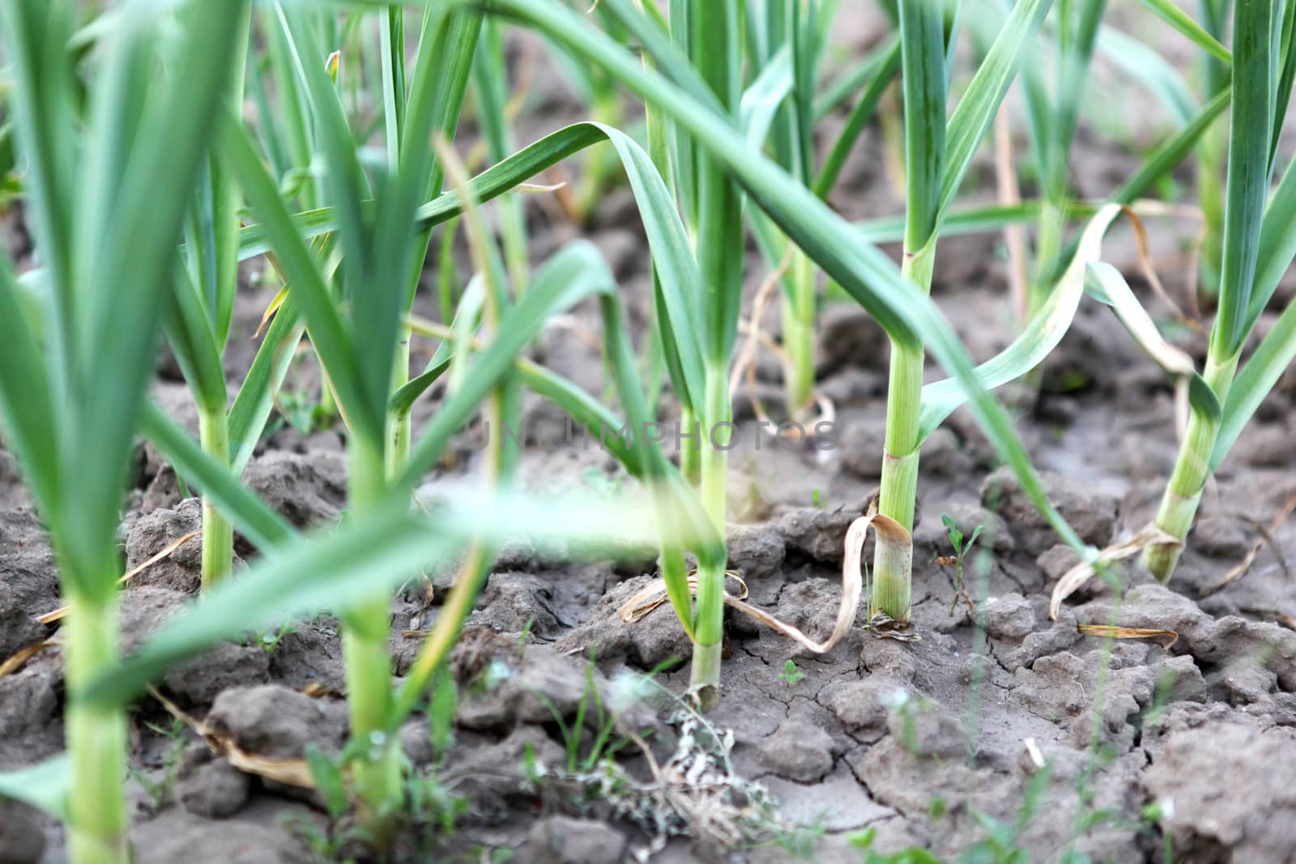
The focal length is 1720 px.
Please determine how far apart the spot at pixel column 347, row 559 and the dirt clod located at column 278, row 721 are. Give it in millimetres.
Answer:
approximately 95 mm
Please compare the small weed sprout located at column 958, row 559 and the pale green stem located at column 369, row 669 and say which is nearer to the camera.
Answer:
the pale green stem
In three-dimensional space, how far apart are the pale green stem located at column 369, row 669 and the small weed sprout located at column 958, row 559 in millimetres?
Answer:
approximately 219 mm
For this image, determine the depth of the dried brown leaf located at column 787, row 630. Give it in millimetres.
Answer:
approximately 508 mm
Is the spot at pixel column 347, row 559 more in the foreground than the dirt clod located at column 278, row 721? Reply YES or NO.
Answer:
YES
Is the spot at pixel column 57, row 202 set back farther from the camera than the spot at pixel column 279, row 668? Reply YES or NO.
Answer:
NO
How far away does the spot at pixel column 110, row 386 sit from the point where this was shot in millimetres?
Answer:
approximately 373 mm
